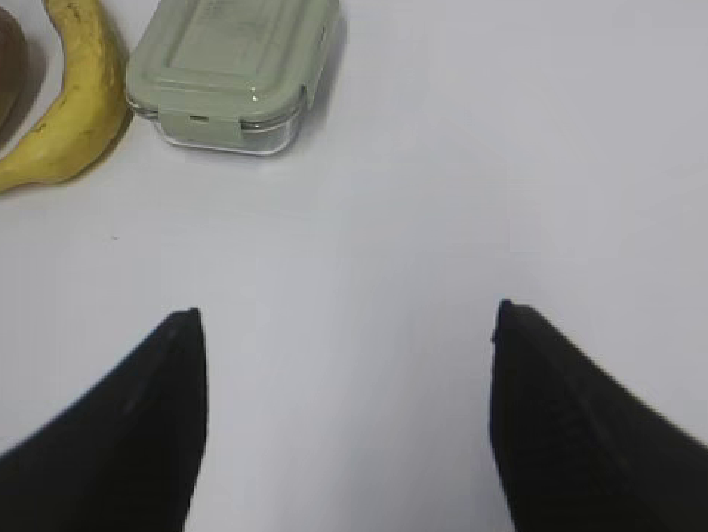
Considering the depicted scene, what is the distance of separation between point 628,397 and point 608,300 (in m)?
0.298

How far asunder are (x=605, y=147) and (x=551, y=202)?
5.4 cm

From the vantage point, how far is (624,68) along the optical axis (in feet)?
1.498

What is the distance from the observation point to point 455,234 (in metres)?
0.397

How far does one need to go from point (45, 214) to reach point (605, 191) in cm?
31.6

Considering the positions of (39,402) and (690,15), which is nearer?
(39,402)

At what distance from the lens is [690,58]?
1.506 feet

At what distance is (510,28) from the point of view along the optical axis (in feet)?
1.572

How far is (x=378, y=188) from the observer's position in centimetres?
41.5

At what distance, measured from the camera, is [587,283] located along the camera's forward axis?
379 millimetres

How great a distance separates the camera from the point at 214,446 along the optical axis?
341 millimetres

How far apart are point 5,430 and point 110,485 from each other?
0.306m

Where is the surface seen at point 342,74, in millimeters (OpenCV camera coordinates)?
(-7, -124, 462)

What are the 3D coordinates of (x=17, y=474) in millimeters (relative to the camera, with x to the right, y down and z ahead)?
(-34, 21, 76)

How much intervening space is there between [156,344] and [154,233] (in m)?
0.312

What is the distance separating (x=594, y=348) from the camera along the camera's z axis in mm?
360

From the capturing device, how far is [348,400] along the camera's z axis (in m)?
0.350

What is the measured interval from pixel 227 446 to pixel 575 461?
10.83 inches

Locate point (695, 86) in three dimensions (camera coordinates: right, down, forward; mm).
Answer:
(212, -111, 446)
